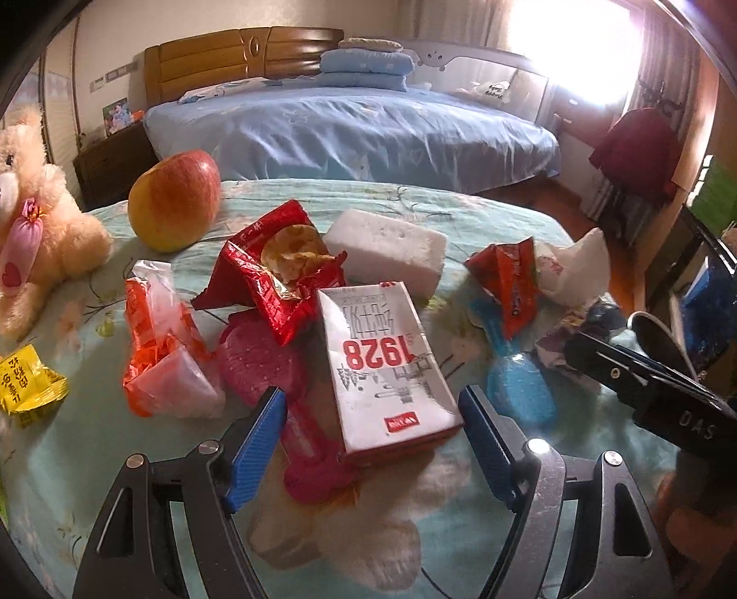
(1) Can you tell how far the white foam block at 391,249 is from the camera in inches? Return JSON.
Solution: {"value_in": 6.8}
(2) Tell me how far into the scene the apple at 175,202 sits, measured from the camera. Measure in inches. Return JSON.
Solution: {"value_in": 6.3}
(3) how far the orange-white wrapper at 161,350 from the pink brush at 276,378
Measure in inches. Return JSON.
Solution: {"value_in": 2.2}
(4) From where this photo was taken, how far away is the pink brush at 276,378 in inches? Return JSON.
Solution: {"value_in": 4.9}
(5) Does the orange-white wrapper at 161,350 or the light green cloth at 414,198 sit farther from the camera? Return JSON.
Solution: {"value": "light green cloth"}
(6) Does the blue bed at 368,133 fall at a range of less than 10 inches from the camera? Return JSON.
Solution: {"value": false}
